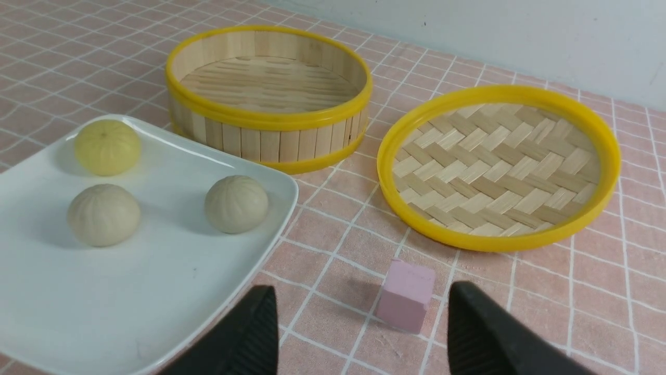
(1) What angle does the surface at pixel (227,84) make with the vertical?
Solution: approximately 90°
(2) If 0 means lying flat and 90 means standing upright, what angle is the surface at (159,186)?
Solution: approximately 1°
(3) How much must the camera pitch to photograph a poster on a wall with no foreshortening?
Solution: approximately 38°
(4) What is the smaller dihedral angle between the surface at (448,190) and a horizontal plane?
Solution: approximately 10°
